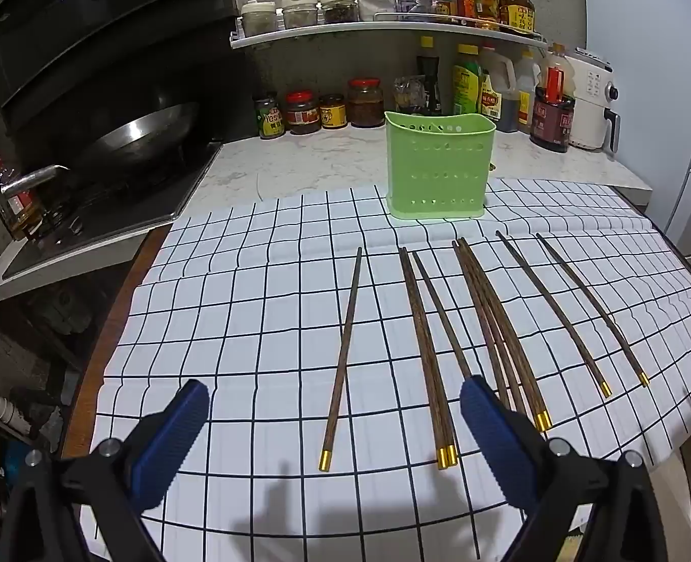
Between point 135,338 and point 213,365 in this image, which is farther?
point 135,338

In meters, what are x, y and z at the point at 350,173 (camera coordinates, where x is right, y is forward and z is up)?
(0.011, 0.550, 0.198)

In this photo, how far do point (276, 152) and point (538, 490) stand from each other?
2.437 ft

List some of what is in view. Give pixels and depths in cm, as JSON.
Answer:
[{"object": "green perforated utensil holder", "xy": [438, 165], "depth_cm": 36.5}, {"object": "wok", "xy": [142, 138], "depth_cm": 50.2}, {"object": "white grid-patterned mat", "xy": [243, 340], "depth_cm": 29.0}]

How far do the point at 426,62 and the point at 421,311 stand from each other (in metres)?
0.71

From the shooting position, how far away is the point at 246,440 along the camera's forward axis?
0.712ft

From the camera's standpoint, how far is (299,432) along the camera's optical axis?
0.22 metres

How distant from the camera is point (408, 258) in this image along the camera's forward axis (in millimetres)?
356

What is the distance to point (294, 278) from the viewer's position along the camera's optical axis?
1.135 ft

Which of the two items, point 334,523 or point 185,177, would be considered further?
point 185,177

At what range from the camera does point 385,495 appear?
182mm

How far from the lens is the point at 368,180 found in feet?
1.71

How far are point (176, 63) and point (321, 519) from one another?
94.5cm

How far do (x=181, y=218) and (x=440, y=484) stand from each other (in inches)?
21.41

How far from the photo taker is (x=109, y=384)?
251mm

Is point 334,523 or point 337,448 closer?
point 334,523

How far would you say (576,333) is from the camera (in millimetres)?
257

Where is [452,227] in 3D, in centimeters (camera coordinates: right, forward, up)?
(13.7, 38.3, 7.0)
